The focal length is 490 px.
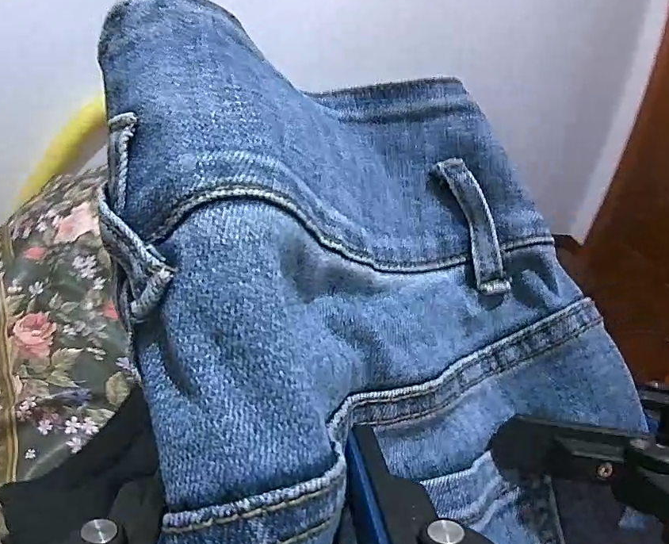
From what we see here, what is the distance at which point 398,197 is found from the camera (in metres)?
0.156

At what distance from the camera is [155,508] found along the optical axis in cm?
7.6

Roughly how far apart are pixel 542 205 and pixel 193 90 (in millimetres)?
2277

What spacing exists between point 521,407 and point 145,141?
0.436 ft

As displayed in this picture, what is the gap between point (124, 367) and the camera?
1.308 feet

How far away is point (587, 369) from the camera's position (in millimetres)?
145

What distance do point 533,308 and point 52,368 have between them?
1.260 ft

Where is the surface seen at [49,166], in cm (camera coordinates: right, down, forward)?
(-74.0, -29.8, 110.7)

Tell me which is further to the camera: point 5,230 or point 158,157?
point 5,230

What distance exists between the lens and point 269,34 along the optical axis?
1.209 m

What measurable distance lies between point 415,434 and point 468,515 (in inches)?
1.15

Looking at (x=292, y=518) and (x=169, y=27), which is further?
(x=169, y=27)

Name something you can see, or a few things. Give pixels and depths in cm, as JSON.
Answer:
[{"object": "jeans", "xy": [312, 298], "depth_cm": 11.3}]

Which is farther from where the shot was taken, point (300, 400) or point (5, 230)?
point (5, 230)

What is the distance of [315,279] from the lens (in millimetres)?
113

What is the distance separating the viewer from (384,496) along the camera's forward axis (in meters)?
0.083

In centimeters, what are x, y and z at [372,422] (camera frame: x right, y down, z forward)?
(1.0, 3.9, 12.3)

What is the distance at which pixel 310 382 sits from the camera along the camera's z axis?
0.090 metres
